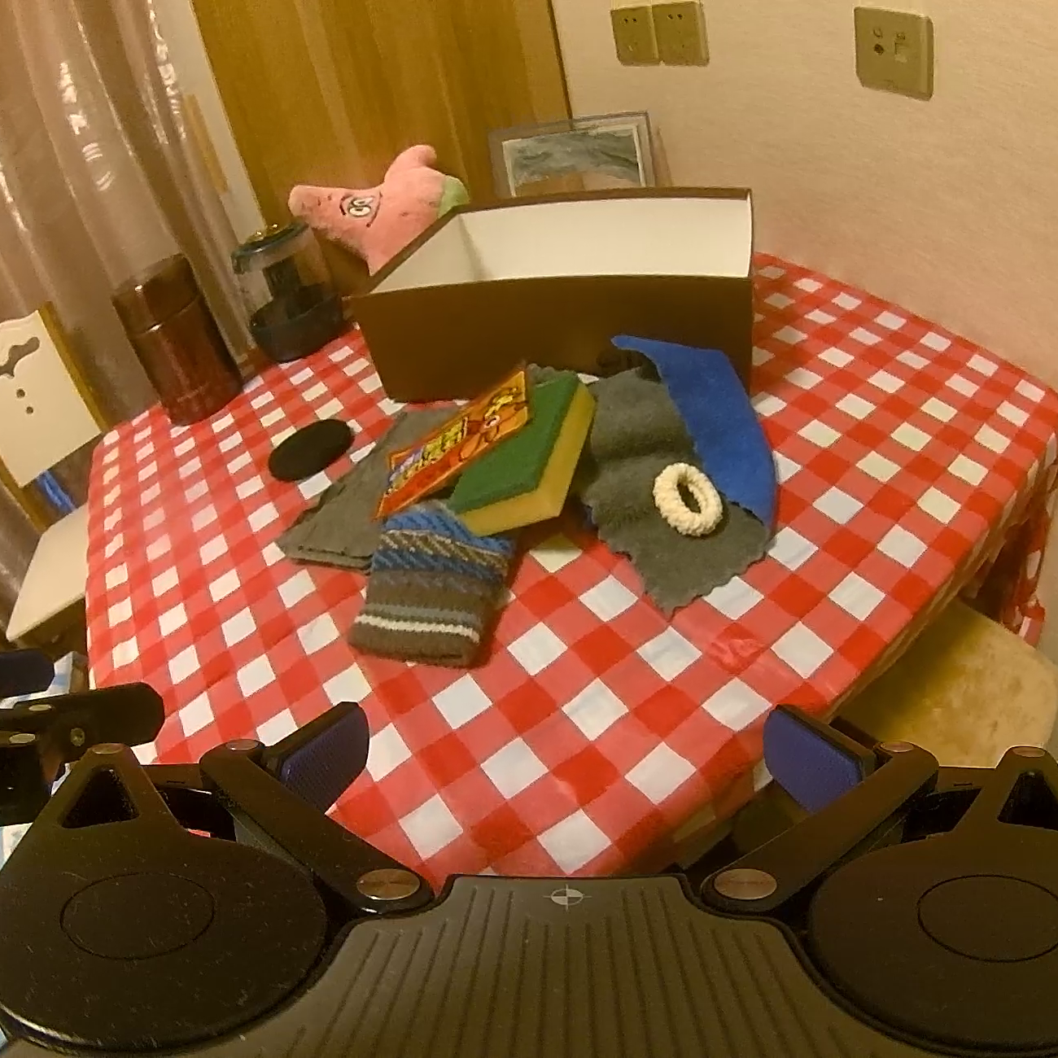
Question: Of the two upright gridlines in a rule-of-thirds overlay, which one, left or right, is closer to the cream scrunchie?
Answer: right

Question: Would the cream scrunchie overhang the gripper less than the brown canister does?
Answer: yes

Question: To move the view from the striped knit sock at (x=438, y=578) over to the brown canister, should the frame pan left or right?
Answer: left

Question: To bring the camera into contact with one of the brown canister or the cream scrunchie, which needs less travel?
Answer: the cream scrunchie

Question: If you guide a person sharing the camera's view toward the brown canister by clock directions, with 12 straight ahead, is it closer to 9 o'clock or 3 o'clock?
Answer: 9 o'clock

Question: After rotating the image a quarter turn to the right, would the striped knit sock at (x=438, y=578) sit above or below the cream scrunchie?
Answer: above

